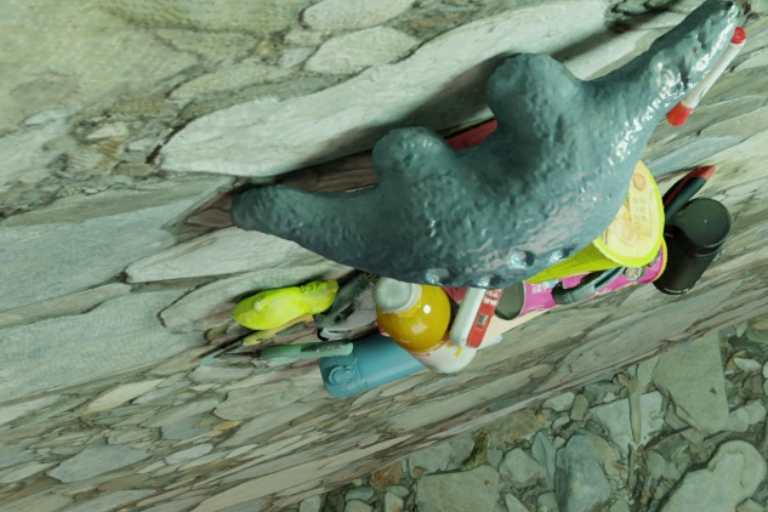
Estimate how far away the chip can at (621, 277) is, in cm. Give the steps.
Edges: (495, 308), (665, 261)
True size parallel to the image plane ≈ 18.5 cm
Size in pixels = sqrt((665 - 495)^2 + (308 - 261)^2) = 176 px
Focal length ≈ 1110 px
Depth = focal length * true size / size in pixels = 1110 * 18.5 / 176 = 116.7 cm
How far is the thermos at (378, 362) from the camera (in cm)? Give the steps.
Edges: (323, 384), (410, 353)
True size parallel to the image plane ≈ 11.1 cm
Size in pixels = sqrt((410 - 323)^2 + (384 - 353)^2) = 92 px
Depth = focal length * true size / size in pixels = 1110 * 11.1 / 92 = 133.9 cm
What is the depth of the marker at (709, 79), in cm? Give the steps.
Edges: (745, 30), (671, 124)
True size parallel to the image plane ≈ 9.2 cm
Size in pixels = sqrt((745 - 671)^2 + (124 - 30)^2) = 120 px
Depth = focal length * true size / size in pixels = 1110 * 9.2 / 120 = 85.1 cm
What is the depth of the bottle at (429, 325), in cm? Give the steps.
Edges: (376, 283), (472, 359)
True size parallel to the image plane ≈ 11.5 cm
Size in pixels = sqrt((472 - 376)^2 + (359 - 283)^2) = 122 px
Depth = focal length * true size / size in pixels = 1110 * 11.5 / 122 = 104.6 cm
